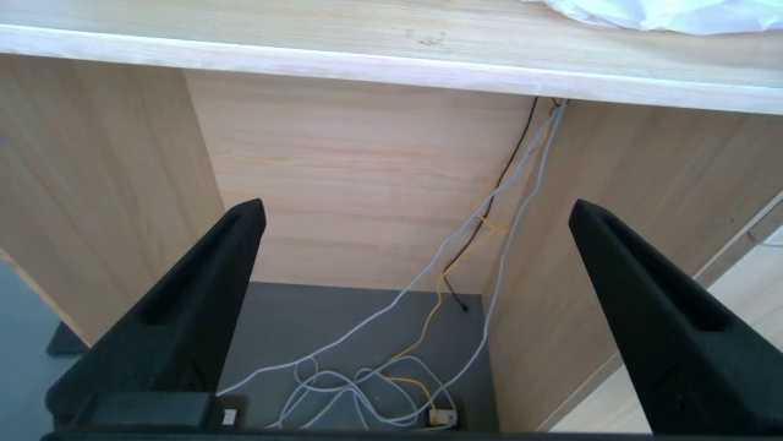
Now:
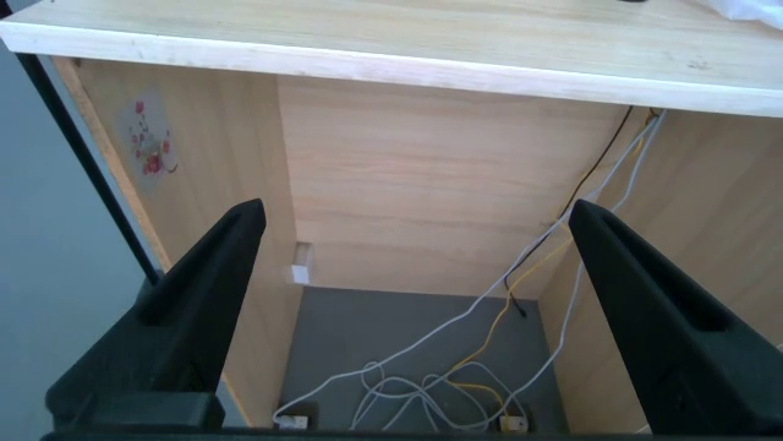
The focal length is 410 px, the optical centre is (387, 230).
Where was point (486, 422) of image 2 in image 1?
[414, 415]
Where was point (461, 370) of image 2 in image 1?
[396, 364]
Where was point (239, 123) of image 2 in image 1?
[118, 112]
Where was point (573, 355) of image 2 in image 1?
[503, 349]
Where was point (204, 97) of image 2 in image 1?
[54, 83]
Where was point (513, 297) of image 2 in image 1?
[453, 291]
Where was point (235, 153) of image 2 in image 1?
[112, 142]
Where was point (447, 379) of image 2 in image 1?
[380, 372]
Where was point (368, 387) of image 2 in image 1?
[300, 381]
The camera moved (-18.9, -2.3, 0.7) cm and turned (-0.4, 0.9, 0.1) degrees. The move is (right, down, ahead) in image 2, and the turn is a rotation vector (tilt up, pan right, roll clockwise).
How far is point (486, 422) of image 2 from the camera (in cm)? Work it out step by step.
Same point in image 1: (414, 415)
Lens distortion: small
Without the rotation = (414, 415) rotated by (0.4, -0.9, -0.1) degrees = (408, 411)
Parallax in x = 408 - 486 = -78 px
Pixels from centre = 408 - 387 = 21 px
Depth = (focal length * move right - pixels from centre * move ahead) / parallax = (410 * (-18.9) - 21 * 0.7) / (-78) = (-7749 - 14.7) / (-78) = -7763.7 / (-78) = 99.5 cm
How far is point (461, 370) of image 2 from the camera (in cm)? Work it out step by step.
Same point in image 1: (396, 364)
Lens distortion: small
Without the rotation = (396, 364) rotated by (0.4, -0.9, -0.1) degrees = (390, 361)
Parallax in x = 390 - 461 = -71 px
Pixels from centre = 390 - 387 = 3 px
Depth = (focal length * move right - pixels from centre * move ahead) / parallax = (410 * (-18.9) - 3 * 0.7) / (-71) = (-7749 - 2.1) / (-71) = -7751.1 / (-71) = 109.2 cm
